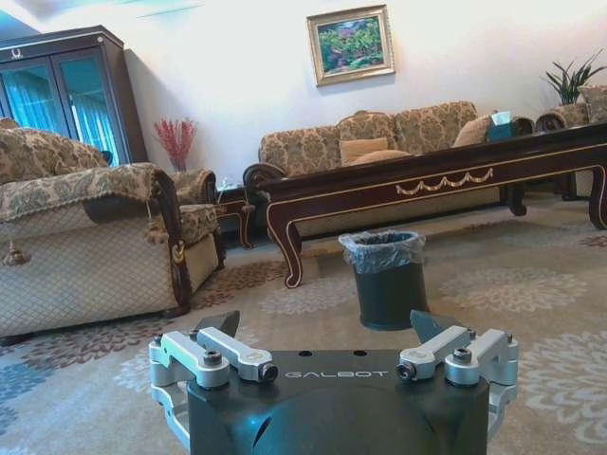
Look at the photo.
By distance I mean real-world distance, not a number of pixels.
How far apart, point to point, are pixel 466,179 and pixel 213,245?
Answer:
1.49 m
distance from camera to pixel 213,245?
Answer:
2.35 m
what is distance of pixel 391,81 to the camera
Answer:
3.73 m
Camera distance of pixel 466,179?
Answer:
1.73 m
